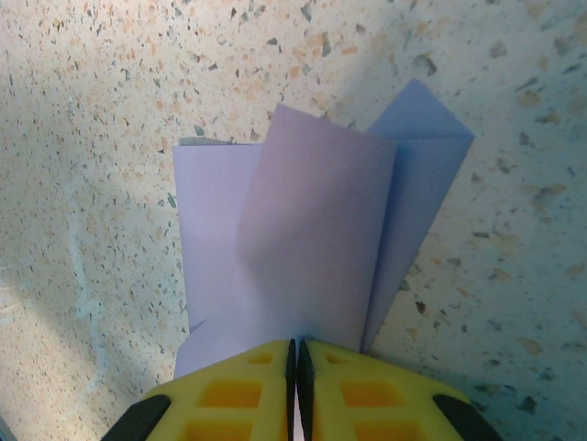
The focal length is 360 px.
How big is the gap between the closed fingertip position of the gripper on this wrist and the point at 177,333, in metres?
0.056

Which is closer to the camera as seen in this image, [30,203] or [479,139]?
[479,139]

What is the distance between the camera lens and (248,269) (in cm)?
10.3

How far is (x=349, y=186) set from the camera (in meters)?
0.076

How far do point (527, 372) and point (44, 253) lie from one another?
0.727ft

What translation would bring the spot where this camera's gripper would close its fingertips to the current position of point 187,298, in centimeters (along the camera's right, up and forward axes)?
(-3.7, 1.0, 2.7)

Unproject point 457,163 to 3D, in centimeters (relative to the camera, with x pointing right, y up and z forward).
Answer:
(2.9, 1.1, 6.4)

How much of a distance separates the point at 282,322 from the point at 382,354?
29 millimetres

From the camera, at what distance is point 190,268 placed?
11.6 centimetres

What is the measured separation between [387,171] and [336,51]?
0.027 metres

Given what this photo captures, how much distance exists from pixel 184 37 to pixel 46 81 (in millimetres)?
97

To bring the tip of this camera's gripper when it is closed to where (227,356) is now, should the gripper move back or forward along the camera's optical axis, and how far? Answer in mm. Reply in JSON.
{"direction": "forward", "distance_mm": 23}

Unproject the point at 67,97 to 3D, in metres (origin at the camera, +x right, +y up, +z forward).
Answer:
(-0.094, 0.052, 0.147)

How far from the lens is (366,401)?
0.071 meters

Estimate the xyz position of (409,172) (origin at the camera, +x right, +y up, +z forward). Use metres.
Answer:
(0.022, 0.010, 0.069)

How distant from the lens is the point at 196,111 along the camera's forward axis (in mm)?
101

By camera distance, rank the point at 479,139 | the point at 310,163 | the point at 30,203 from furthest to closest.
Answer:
the point at 30,203
the point at 310,163
the point at 479,139

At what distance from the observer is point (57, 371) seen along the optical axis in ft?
0.714

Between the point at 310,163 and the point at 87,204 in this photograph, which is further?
the point at 87,204

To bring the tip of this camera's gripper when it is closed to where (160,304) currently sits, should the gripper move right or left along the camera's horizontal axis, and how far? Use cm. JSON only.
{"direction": "left", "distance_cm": 5.1}

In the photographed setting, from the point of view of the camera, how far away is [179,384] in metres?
0.067

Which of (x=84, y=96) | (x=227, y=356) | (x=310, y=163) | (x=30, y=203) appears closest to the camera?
(x=310, y=163)

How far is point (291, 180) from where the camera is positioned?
0.282 ft

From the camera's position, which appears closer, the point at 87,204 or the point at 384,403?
the point at 384,403

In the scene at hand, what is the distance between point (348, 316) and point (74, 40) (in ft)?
0.466

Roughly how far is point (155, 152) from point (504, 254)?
0.337 ft

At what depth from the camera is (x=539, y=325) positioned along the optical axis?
0.198ft
